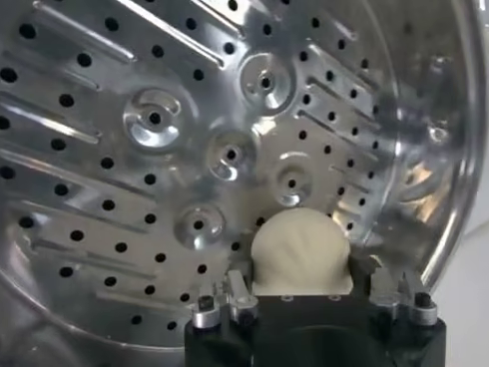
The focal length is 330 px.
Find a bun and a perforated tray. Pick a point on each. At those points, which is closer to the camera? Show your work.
Bun: pixel (298, 254), depth ≈ 22.4 cm
Perforated tray: pixel (167, 150), depth ≈ 19.8 cm
Comparison: 19.8 < 22.4
Closer: perforated tray
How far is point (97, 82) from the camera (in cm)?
17.3
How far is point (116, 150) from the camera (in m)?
0.186
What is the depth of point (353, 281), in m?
0.226
